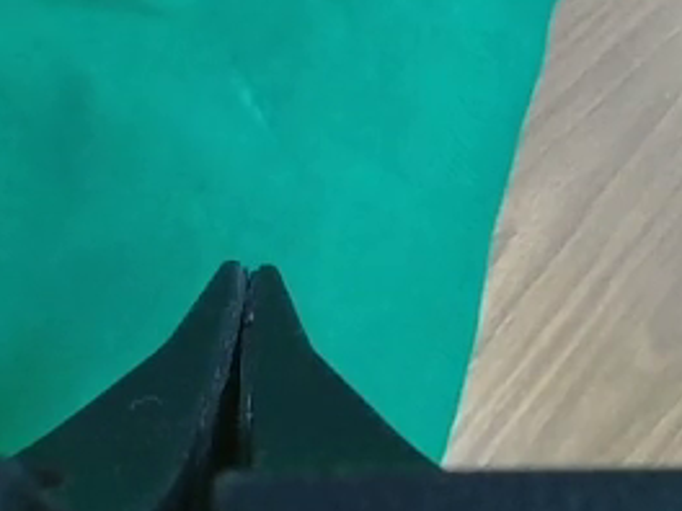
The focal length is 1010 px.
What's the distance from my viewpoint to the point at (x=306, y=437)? About 8.6 centimeters
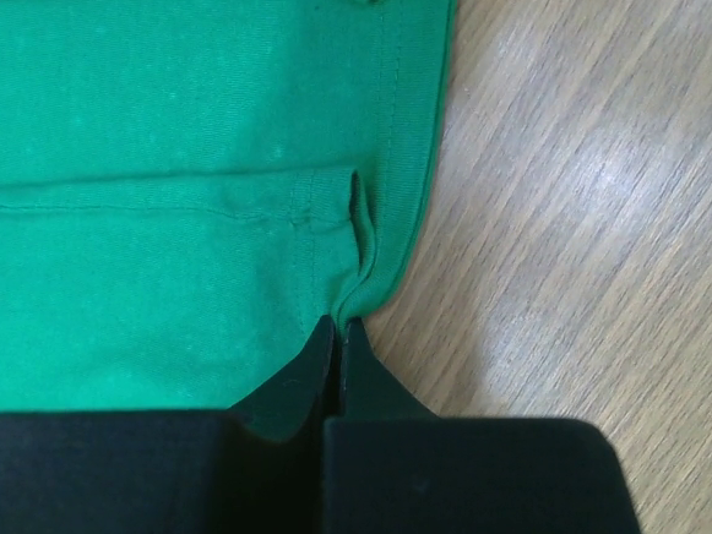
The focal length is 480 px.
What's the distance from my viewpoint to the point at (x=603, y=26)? About 12.9 centimeters
